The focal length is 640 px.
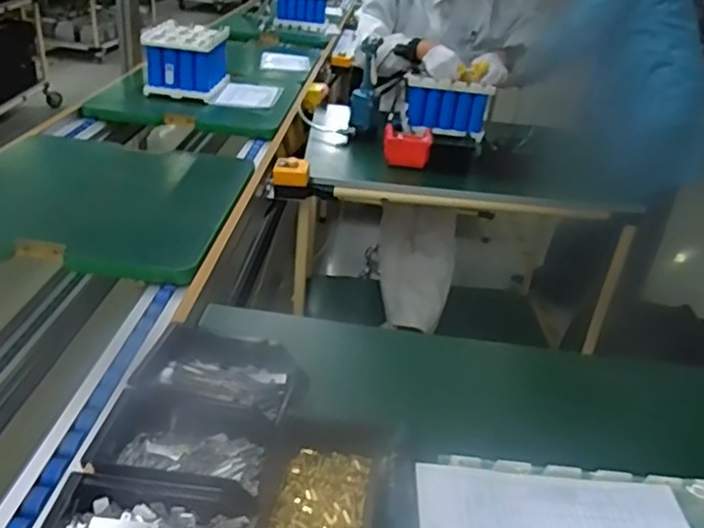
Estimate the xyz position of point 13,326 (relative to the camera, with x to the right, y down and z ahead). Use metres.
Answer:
(-0.723, 0.133, 1.375)

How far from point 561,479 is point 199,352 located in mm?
451

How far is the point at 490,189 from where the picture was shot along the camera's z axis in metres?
1.53

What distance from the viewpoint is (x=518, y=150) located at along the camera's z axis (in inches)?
59.57

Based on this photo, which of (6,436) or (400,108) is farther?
(400,108)

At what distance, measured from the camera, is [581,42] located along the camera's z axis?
6.333 ft

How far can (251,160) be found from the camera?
144.3 cm

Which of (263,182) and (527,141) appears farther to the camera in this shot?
(527,141)

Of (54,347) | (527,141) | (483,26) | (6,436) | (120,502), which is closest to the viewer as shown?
(120,502)

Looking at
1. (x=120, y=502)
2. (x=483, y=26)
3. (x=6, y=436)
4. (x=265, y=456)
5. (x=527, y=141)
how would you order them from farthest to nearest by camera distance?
(x=483, y=26) > (x=527, y=141) > (x=6, y=436) > (x=265, y=456) > (x=120, y=502)

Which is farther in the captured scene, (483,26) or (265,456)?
(483,26)

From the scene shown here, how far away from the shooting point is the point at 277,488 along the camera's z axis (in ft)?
2.09

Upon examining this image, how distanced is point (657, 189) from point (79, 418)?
71.34 inches

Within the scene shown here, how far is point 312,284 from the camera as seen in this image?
2170 mm

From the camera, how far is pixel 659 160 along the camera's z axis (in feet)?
6.46

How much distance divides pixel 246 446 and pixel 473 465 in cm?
26.1

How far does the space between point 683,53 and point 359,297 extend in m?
1.20

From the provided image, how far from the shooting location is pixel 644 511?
507mm

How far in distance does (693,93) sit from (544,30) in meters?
0.47

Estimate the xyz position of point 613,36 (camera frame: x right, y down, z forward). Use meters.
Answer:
(0.771, -0.671, 1.898)

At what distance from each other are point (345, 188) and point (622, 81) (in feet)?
3.36

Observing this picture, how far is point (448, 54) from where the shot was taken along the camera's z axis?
1.67 m

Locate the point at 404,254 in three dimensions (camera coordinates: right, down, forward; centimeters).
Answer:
(15.2, -2.8, 187.7)
